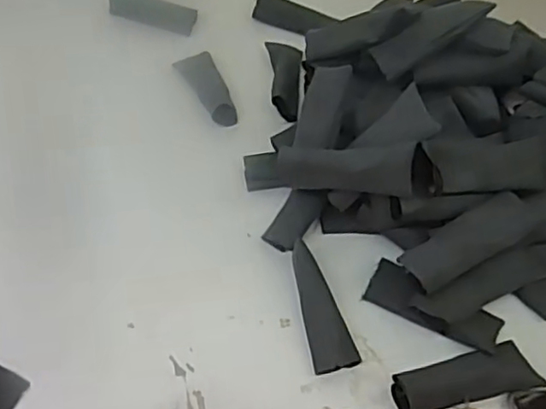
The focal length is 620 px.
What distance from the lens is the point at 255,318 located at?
20.25 inches

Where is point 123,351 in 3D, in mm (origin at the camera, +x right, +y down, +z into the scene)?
(-121, 119, 495)

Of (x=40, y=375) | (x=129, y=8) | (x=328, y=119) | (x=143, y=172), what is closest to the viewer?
(x=40, y=375)

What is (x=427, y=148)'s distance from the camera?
0.494 meters

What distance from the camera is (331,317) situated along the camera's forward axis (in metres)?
0.502

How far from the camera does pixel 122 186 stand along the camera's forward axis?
0.605m

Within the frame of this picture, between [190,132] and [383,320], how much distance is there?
0.897ft

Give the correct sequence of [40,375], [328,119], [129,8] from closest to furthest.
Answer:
[40,375]
[328,119]
[129,8]

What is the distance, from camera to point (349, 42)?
0.568 m

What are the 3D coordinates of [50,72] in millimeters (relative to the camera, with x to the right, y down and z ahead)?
(-252, -151, 684)

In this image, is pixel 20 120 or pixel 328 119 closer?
pixel 328 119

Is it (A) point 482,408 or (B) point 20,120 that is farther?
(B) point 20,120

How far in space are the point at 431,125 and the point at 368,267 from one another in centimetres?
12.8

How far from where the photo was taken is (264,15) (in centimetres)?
72.3

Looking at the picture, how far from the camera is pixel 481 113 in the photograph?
1.849 feet

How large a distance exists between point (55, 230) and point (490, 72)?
1.382 feet

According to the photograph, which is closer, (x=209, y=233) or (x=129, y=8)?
(x=209, y=233)

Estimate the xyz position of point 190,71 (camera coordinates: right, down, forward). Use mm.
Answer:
(-92, -147, 680)

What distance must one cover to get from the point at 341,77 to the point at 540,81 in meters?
0.176

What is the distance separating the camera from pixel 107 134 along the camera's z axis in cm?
64.0

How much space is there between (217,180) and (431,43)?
9.01 inches

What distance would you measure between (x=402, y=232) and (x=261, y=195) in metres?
0.134

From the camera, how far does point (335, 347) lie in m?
0.488
